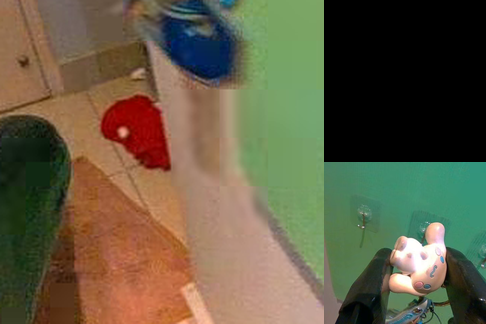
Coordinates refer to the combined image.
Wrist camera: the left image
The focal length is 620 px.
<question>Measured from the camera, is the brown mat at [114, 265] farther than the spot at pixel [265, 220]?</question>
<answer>Yes</answer>
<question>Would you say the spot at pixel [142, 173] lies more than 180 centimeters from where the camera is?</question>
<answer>No</answer>
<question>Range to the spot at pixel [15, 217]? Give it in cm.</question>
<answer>8.3 centimeters, roughly.</answer>
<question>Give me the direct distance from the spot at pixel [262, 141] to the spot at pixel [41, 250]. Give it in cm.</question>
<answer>Around 33.2 centimeters.</answer>
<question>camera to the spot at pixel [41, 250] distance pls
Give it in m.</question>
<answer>Roughly 0.091 meters.</answer>
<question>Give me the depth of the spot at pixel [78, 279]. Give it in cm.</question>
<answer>Somewhere near 109.2 centimeters.</answer>
